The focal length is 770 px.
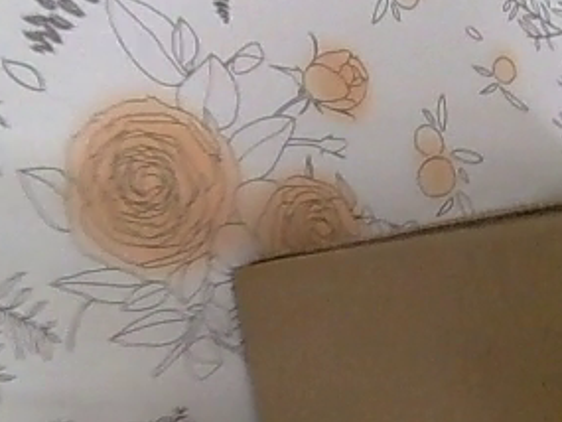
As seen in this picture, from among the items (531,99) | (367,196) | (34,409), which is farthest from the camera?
(531,99)

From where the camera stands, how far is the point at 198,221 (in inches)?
7.15

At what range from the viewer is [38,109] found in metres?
0.17

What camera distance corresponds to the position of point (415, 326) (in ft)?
0.38

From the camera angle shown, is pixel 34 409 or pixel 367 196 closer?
pixel 34 409

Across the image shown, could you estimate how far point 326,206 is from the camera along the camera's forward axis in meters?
0.20

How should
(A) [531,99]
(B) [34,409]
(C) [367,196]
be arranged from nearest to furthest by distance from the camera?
(B) [34,409] < (C) [367,196] < (A) [531,99]

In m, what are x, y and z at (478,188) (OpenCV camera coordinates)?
(0.056, -0.006, 0.219)

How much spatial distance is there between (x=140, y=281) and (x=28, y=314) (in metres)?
0.03

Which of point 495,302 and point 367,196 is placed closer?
point 495,302

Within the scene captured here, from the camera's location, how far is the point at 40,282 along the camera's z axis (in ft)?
0.54

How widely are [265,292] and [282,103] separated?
0.174 feet

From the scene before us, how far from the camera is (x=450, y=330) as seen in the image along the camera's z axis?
10.8 centimetres

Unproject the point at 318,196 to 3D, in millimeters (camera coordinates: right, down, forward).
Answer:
(10, -4, 197)

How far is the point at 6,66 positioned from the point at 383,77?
0.315ft

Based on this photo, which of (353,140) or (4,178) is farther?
(353,140)

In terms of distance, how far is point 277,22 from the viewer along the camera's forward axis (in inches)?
7.77

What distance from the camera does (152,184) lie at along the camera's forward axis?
0.18 metres

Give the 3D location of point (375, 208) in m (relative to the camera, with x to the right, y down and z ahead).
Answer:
(0.025, -0.001, 0.203)

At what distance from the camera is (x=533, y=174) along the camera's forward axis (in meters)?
0.23

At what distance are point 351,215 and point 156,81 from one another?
0.06 metres

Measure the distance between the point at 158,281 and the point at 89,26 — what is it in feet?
0.20

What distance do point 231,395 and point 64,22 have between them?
0.09 meters
